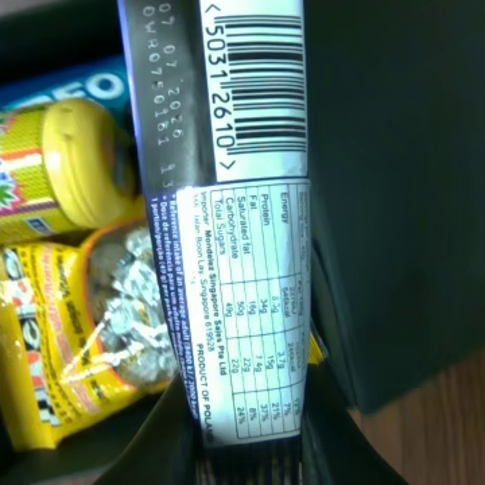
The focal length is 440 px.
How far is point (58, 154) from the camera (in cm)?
17.1
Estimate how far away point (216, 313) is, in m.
0.07
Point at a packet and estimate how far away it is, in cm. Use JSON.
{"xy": [66, 311], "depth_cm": 20.0}
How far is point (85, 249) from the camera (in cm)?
19.6
